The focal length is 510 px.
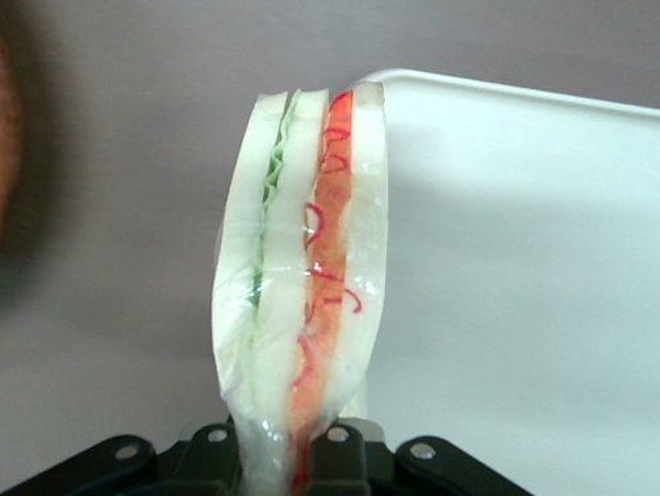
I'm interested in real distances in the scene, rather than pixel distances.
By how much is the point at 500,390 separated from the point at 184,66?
10.16 inches

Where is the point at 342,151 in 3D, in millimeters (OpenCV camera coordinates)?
(4, -31, 163)

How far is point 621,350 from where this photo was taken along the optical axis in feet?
0.96

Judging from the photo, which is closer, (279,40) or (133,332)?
(279,40)

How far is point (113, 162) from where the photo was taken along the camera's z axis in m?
0.29

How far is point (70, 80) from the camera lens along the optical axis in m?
0.28

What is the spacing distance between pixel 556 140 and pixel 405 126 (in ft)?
0.26

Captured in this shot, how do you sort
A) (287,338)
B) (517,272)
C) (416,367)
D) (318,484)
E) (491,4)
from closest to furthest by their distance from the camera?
(318,484)
(287,338)
(491,4)
(517,272)
(416,367)

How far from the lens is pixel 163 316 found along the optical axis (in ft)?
1.03

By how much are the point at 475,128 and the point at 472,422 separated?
0.18 metres

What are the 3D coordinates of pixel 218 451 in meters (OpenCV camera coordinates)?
(-0.024, 0.044, 0.112)

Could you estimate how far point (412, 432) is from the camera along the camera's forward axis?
0.32m

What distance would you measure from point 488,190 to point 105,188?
8.47 inches

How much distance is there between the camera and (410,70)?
0.26 m

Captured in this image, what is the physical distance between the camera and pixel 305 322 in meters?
0.13

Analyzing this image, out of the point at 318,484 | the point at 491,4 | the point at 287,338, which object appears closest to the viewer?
the point at 318,484

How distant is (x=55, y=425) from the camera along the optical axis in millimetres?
343

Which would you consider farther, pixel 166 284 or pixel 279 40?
pixel 166 284

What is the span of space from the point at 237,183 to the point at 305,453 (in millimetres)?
82

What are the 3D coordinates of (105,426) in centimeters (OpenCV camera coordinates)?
(-14.8, 11.8, 34.0)

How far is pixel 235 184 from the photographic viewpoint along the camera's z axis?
15.8cm

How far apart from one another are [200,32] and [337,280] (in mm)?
190

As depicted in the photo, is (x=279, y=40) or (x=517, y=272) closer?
(x=279, y=40)
